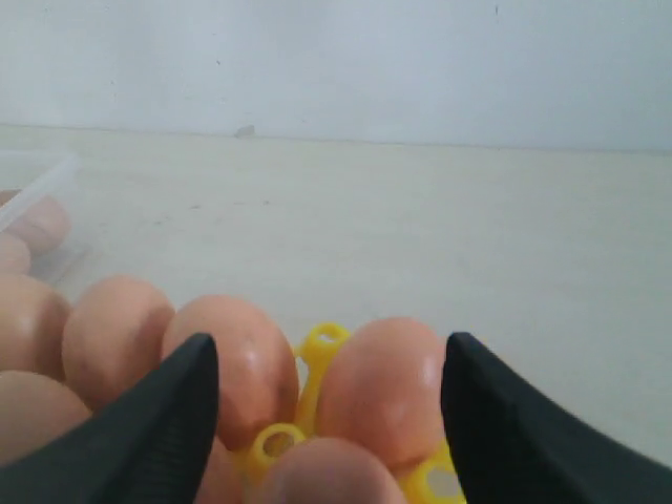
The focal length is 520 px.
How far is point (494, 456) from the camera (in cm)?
8.9
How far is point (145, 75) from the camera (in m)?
0.464
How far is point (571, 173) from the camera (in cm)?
36.3
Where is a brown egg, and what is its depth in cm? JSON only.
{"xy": [257, 366], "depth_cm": 16.6}
